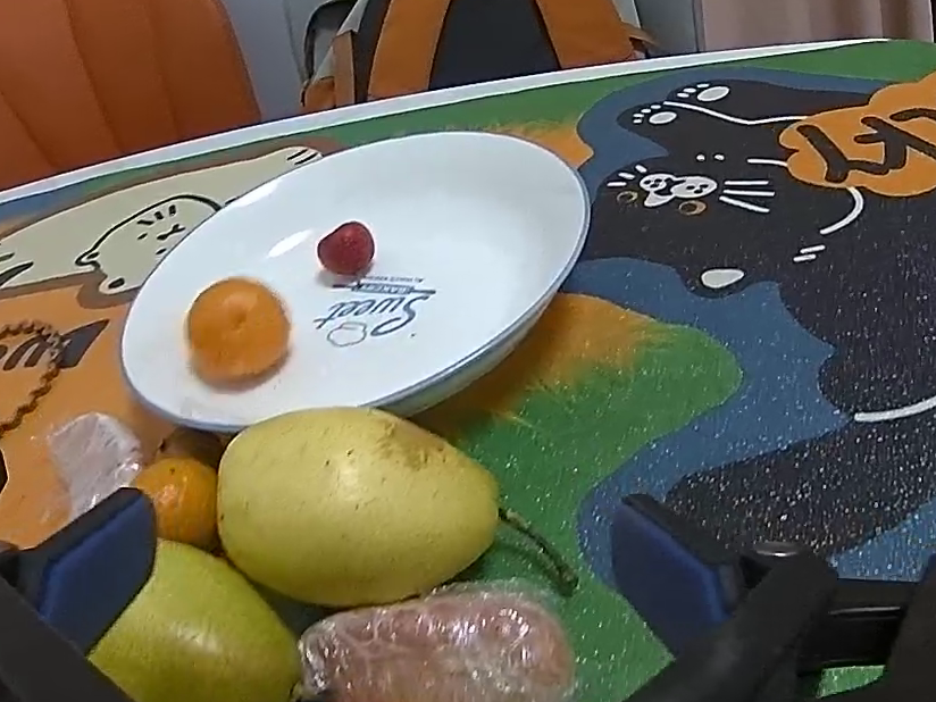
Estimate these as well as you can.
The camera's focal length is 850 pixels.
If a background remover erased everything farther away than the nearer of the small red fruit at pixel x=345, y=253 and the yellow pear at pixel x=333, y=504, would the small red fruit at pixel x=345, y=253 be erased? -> yes
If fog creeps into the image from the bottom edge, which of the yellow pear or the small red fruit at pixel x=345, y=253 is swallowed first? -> the yellow pear
